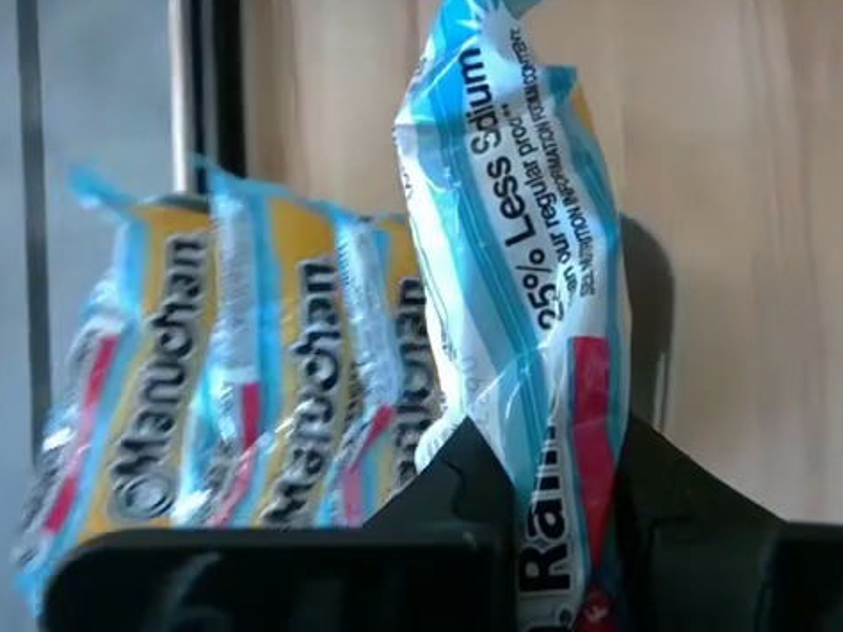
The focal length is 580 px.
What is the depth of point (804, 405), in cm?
21.3
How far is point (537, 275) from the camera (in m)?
0.078
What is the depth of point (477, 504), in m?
0.063
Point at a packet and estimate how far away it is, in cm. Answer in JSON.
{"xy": [513, 207], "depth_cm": 8.0}
